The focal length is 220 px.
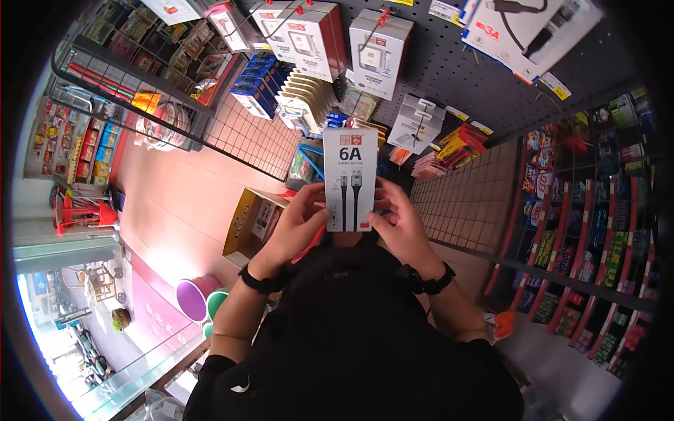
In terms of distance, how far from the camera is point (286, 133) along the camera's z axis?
1.067 meters

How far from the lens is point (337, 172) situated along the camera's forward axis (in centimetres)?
33.2

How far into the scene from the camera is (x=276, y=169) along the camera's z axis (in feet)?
3.796

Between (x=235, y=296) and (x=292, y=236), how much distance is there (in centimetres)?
15.9

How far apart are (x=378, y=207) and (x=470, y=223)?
0.985 feet

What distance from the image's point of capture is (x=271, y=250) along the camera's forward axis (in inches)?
12.66

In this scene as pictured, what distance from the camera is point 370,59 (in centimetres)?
28.6

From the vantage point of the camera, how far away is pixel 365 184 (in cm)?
34.2

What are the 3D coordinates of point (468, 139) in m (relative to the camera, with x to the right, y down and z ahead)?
(0.316, -0.179, 0.446)

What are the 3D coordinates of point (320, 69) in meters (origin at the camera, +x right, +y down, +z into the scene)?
(-0.040, -0.282, 0.359)

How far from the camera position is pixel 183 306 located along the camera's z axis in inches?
45.13

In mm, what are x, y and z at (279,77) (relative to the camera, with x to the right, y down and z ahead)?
(-180, -393, 526)

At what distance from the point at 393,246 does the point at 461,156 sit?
0.376 m

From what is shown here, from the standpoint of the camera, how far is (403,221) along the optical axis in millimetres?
330

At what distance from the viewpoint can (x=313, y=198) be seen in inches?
15.31
